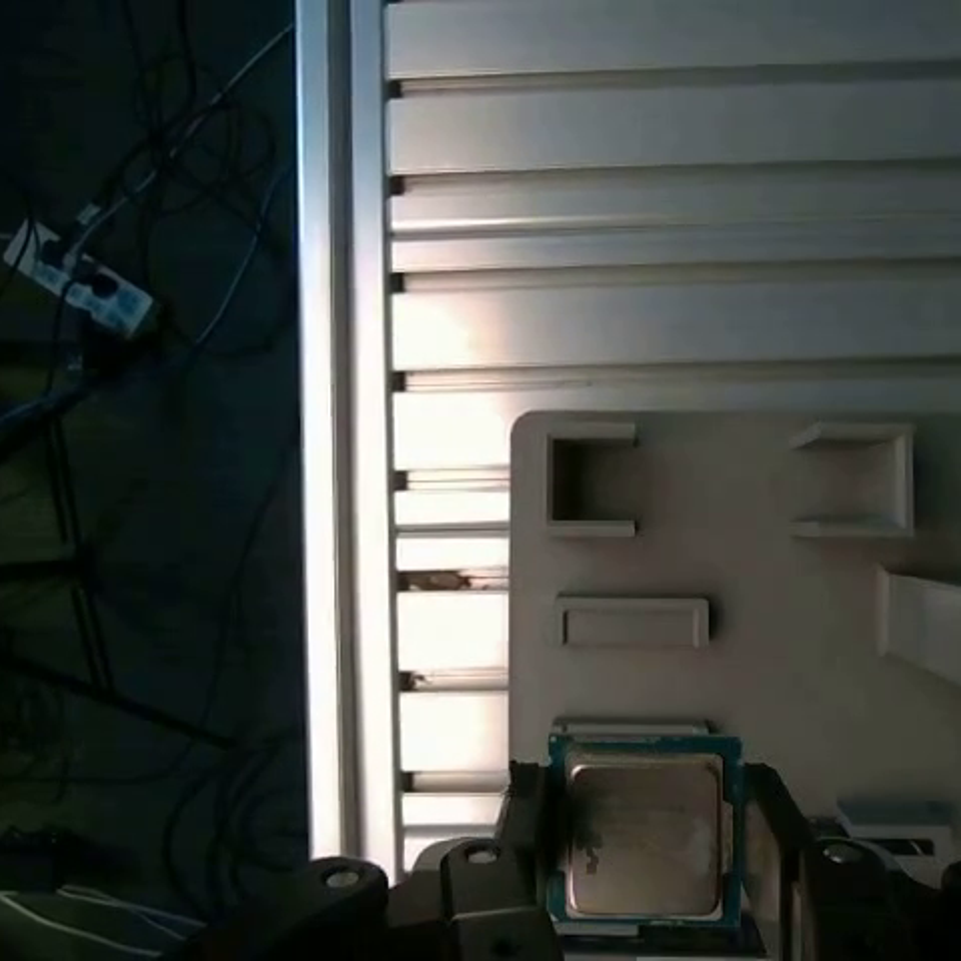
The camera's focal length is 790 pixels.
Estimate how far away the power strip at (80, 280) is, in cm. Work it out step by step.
Actual size ≈ 23.7 cm
Edge pixels: (15, 237), (147, 324)
Size in the image = √((147 - 15)² + (324 - 237)²) = 158 px
Depth = focal length × actual size / size in the image = 790 × 23.7 / 158 = 118.5 cm
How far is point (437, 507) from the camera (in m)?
0.315
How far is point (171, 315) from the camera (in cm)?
116.9
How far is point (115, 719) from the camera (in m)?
1.162
